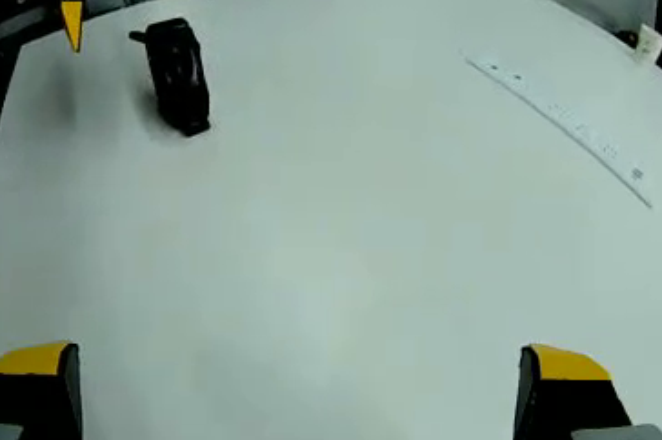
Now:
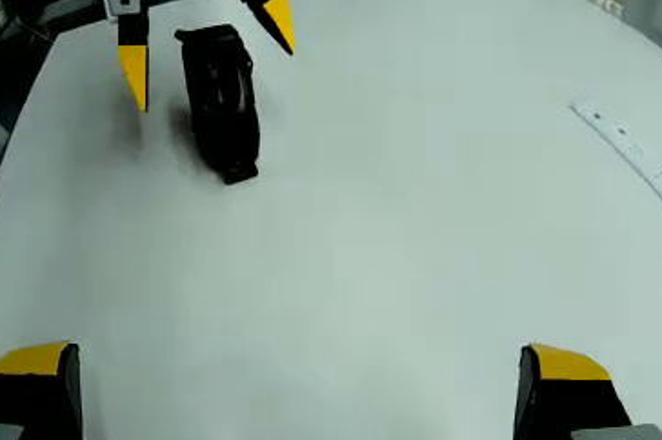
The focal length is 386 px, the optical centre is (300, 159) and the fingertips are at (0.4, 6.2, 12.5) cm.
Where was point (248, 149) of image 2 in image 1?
[201, 109]
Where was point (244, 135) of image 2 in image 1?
[198, 101]
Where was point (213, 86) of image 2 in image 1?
[174, 60]
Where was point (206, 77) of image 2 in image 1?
[168, 53]
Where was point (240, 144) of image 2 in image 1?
[196, 106]
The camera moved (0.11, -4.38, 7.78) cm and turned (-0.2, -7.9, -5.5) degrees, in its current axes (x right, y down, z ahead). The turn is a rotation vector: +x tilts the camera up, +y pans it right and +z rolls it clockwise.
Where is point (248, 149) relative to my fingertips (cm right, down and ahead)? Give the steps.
In image 1: (201, 109)
Lens distortion: small
With the camera's turn undone = (201, 109) rotated by (0.2, 7.9, 5.5) degrees = (261, 102)
Shift in y = 102 - 149 = -47 px
Pixels from centre = 102 - 159 = -57 px
Depth = (focal length · move down - pixels from centre · move ahead) / shift = (386 · (-4.38) - (-57) · 7.78) / (-47) = (-1690.68 - (-443.46)) / (-47) = -1247.22 / (-47) = 26.5 cm
Right of the camera = (x - centre x) · depth / focal length = (248 - 300) · 26.5 / 386 = -3.6 cm
Down from the camera = (y - centre y) · depth / focal length = (149 - 159) · 26.5 / 386 = -0.7 cm
From the fingertips = (right, down, depth) - fingertips = (-3.6, -0.7, 26.5) - (0.4, 6.2, 12.5) = (-4.0, -6.9, 14.0) cm
If I closed now, would that point be between the fingertips? no
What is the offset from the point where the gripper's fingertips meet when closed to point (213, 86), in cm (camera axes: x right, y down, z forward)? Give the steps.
In image 1: (174, 60)
Lens distortion: too large to triangulate
Depth by eye ≈ 25.5 cm
Right of the camera ≈ -5.9 cm
Down from the camera ≈ -5.0 cm
From the fingertips = (right, down, depth) - fingertips = (-5.9, -5.0, 25.5) - (0.4, 6.2, 12.5) = (-6.3, -11.2, 13.0) cm
If I closed now, would that point be between the fingertips? no
